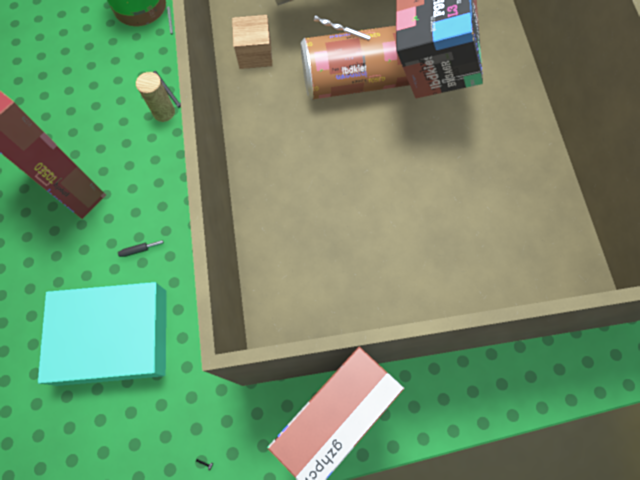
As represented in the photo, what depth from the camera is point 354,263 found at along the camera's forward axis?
54.2 cm

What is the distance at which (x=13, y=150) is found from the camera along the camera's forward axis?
1.425 ft

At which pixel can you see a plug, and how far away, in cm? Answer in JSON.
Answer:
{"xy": [137, 248], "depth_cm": 54.5}

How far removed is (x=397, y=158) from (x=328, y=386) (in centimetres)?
32.1

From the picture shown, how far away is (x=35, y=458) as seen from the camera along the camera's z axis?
19.19 inches

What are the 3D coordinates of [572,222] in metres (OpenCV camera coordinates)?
(0.271, -0.019, 0.554)

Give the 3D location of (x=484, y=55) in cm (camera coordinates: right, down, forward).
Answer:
(20.0, -22.4, 62.6)

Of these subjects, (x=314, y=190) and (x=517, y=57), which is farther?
(x=517, y=57)

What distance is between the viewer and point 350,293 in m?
0.532

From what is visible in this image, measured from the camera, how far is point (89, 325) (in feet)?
1.611

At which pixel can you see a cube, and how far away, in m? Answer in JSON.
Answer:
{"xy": [252, 41], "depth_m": 0.589}

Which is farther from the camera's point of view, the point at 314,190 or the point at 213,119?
the point at 314,190

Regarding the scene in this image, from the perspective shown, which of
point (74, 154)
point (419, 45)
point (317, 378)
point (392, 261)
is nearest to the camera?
point (419, 45)

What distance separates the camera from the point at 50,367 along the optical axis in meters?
0.479

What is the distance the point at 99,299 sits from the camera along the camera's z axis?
0.499 meters

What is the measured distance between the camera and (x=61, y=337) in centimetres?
48.8

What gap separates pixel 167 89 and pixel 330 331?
0.347m

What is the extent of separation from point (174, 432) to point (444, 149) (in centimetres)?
41.2

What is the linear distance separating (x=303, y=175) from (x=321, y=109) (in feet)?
0.289
